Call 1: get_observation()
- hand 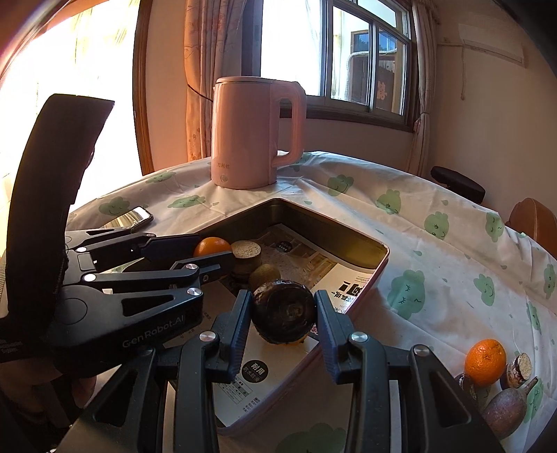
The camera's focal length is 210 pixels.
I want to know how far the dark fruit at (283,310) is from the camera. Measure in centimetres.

10.7 cm.

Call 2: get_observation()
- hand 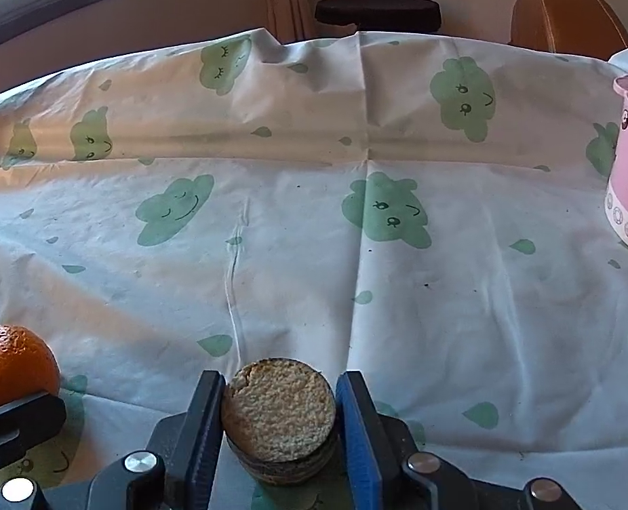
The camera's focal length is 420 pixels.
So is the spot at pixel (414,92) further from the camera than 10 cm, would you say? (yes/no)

Yes.

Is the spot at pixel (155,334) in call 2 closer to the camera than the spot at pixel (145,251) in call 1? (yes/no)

No.

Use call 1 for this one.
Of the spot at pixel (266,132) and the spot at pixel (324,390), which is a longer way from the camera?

The spot at pixel (266,132).

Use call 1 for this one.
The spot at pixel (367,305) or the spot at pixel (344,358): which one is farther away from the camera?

The spot at pixel (367,305).

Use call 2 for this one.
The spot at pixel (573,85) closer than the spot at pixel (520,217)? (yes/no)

No.

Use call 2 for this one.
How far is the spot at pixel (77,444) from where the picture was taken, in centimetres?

12.8 cm.

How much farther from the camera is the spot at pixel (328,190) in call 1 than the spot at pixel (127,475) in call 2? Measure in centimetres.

29.9 cm.

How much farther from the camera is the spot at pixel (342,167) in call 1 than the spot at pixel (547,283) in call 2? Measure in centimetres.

20.8 cm.

